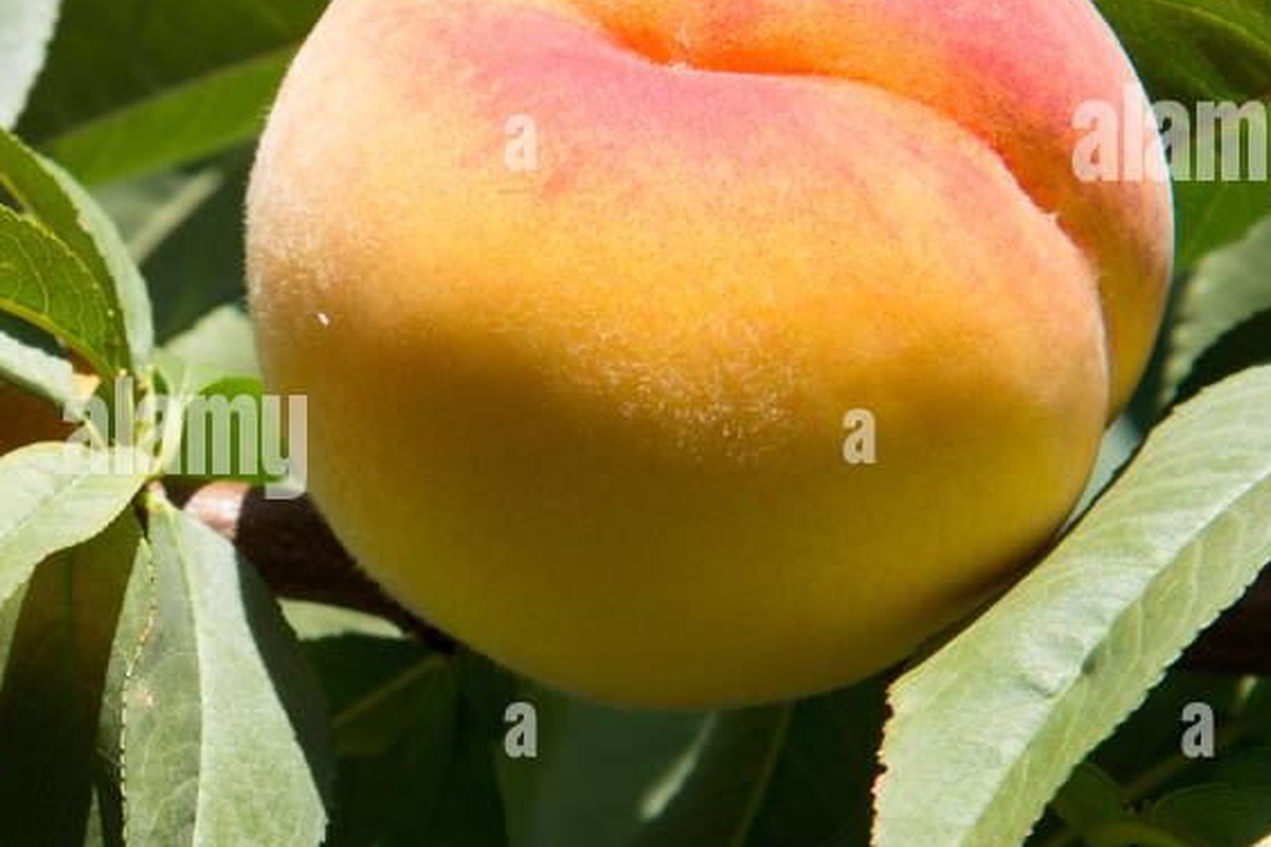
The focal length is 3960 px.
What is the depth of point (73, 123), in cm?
41.7
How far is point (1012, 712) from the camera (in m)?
0.30
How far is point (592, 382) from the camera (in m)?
0.31
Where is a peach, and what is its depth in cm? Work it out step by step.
Location: (705, 256)
Endpoints: (310, 450), (1120, 46)
Span in the image = √((1120 - 310)² + (450 - 46)²) = 905 px
Real span ≈ 7.2 cm
Depth = focal length × real span / span in the image = 3960 × 7.2 / 905 = 31.5 cm
